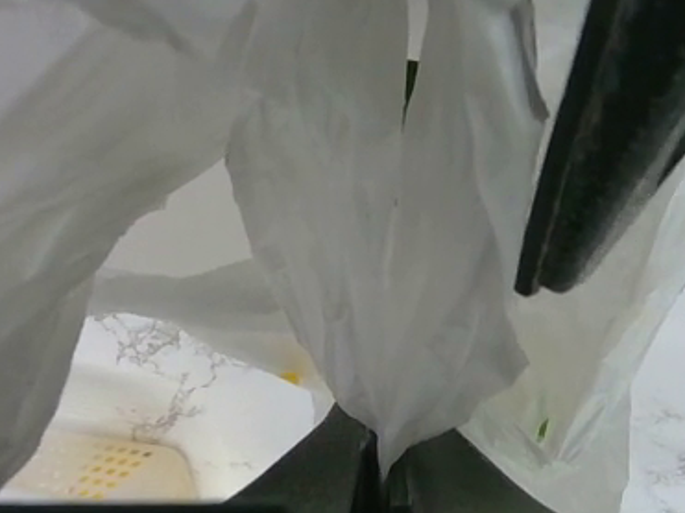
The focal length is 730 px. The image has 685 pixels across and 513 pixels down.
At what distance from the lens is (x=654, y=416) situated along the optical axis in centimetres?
39.9

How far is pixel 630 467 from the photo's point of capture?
420mm

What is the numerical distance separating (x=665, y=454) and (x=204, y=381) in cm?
29.9

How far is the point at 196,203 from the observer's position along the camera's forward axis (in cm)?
30.3

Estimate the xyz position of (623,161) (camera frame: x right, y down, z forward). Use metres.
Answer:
(0.024, -0.008, 0.059)

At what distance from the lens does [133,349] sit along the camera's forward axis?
504mm

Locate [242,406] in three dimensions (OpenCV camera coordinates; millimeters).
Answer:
(-67, 103, 498)

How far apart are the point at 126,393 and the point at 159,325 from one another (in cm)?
7.6

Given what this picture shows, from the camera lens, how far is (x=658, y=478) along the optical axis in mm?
418

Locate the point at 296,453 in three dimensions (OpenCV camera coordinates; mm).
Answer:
(-6, 25, 93)

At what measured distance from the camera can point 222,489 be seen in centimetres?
54.6

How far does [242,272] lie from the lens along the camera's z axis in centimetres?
31.5

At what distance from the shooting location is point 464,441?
96 mm

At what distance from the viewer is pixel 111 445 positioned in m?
0.54
